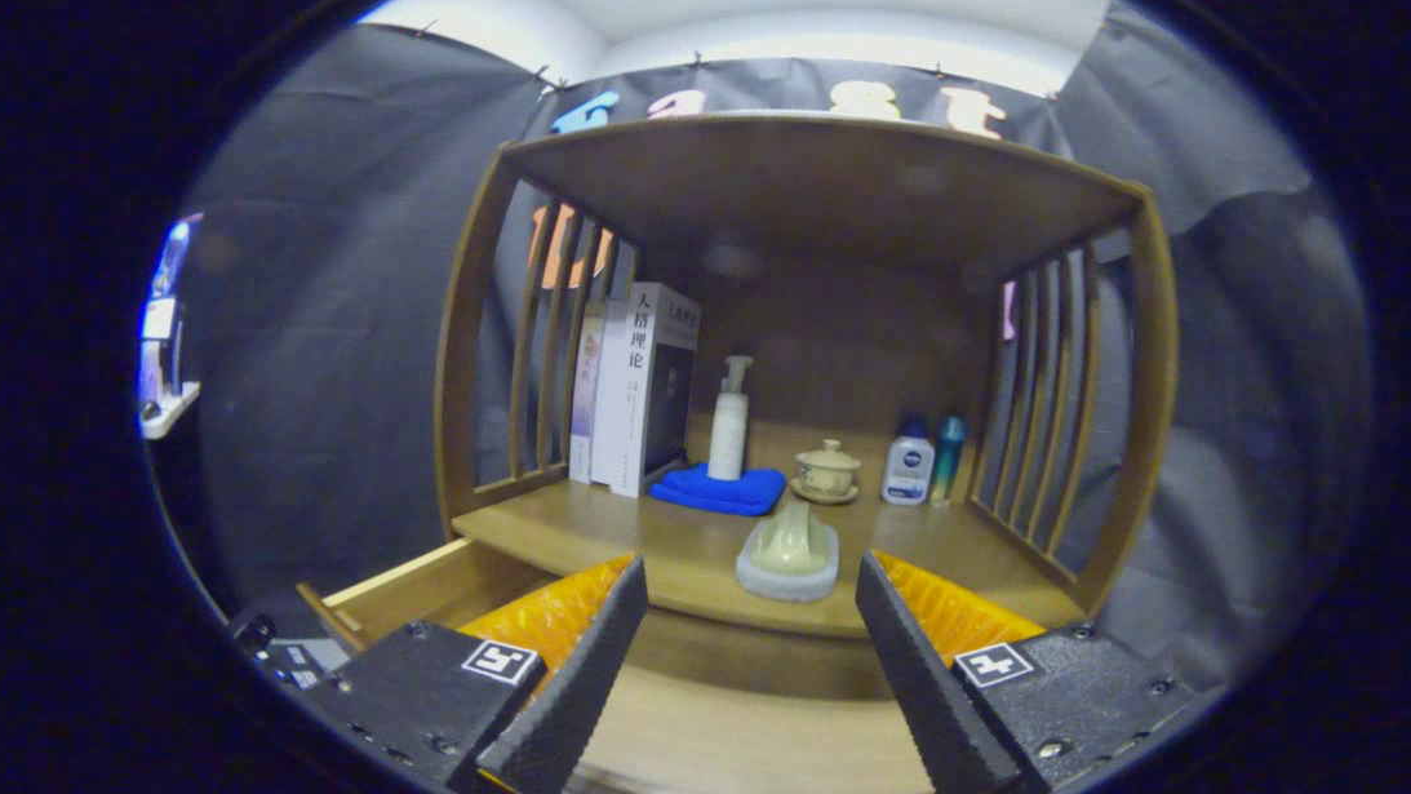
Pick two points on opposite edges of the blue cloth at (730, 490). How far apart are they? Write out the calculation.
Physical size ≈ 14.7 cm
Edges: (655, 484), (780, 494)
Apparent size = √((780 - 655)² + (494 - 484)²) = 125 px
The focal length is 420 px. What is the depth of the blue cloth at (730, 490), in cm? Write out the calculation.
Depth = focal length × physical size / apparent size = 420 × 14.7 / 125 = 49.4 cm
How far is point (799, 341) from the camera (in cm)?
59.4
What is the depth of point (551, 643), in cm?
7.7
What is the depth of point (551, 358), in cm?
42.0
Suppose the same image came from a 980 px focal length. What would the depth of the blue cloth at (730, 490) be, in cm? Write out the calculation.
Depth = focal length × physical size / apparent size = 980 × 14.7 / 125 = 115.2 cm
